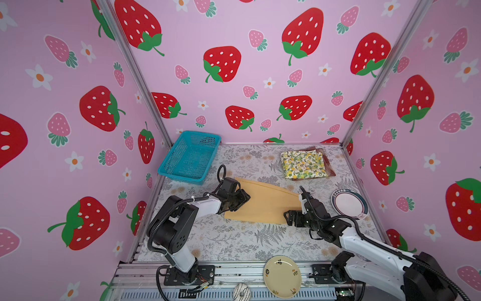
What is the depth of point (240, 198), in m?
0.857
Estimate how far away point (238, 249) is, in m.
0.823
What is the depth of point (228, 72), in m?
0.915
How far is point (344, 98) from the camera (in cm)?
102.9
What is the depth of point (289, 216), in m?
0.775
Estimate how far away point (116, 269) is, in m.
0.769
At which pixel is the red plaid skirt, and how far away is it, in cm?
(330, 171), 107.6 cm
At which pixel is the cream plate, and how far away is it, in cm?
(282, 276), 75.0 cm
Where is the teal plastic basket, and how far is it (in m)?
(190, 160), 1.158 m
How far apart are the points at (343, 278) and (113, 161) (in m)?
1.010
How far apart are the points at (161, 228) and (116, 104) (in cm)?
61.1
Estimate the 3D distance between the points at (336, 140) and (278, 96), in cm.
56.0
